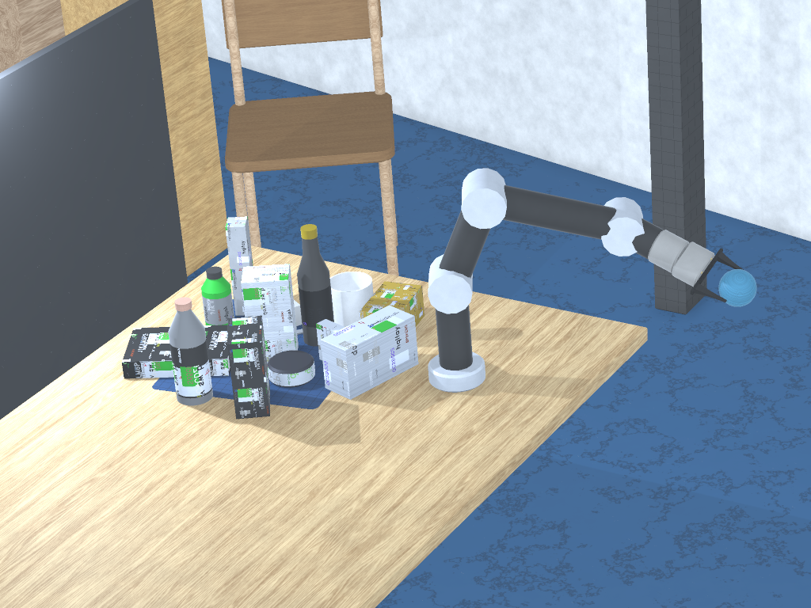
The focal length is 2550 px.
Is the distance from the camera to pixel 73,563 greater than the distance to the box near 238,256?
[1] Yes
[2] No
=> 2
Is the distance from the camera to the bottle near 217,298 greater than the distance to pixel 743,178?
[1] No
[2] Yes
=> 1
Is the distance from the camera to pixel 331,592 greater than the distance to pixel 378,296?
[1] No
[2] Yes
=> 1
Is the distance from the camera to pixel 751,251 greater than the distance to pixel 242,289?
[1] No
[2] Yes
=> 2
how far is the bottle near 217,298 from pixel 73,563 in real life
[1] 1.65 m
[2] 0.80 m
[3] 0.19 m
[4] 0.39 m
=> 2
